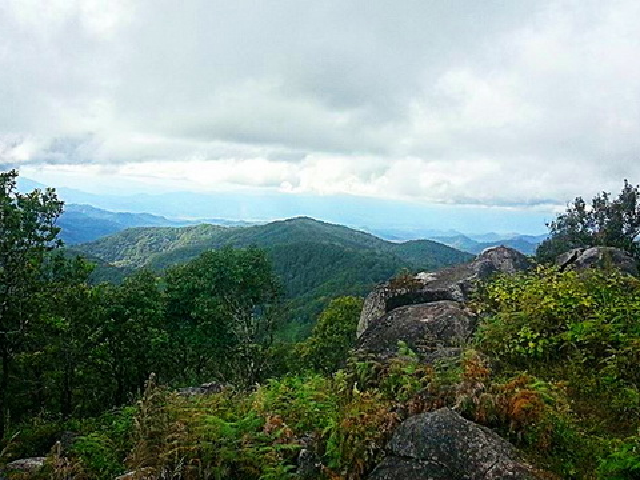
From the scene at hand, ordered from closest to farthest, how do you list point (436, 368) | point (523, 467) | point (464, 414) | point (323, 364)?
point (523, 467) → point (464, 414) → point (436, 368) → point (323, 364)

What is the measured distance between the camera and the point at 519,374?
22.5ft

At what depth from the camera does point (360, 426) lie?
592 centimetres

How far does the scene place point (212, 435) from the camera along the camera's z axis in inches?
249

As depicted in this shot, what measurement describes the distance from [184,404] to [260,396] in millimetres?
1254

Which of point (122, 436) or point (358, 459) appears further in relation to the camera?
point (122, 436)

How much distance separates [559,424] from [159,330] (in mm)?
23953

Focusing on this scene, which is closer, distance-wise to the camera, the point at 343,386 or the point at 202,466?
the point at 202,466

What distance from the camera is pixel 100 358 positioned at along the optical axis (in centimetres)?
2300

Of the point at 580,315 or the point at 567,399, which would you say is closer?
the point at 567,399

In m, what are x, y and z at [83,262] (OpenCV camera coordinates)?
(-10.43, 0.98, 20.58)

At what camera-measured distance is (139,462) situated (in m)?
6.17

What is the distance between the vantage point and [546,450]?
18.0ft

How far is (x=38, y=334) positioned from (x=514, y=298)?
19088mm

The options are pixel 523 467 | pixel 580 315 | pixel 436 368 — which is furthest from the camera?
pixel 580 315

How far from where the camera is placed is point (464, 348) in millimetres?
8061

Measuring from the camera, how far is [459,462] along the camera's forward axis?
16.6 feet

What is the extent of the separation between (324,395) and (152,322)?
20817 mm

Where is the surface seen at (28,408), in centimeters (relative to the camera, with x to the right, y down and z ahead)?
(-1622, 940, 2597)

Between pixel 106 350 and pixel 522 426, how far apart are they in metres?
21.9

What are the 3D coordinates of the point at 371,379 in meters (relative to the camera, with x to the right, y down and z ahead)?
(0.88, 2.40, 8.06)

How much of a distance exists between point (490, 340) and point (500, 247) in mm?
12953

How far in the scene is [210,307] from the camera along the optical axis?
29.5m
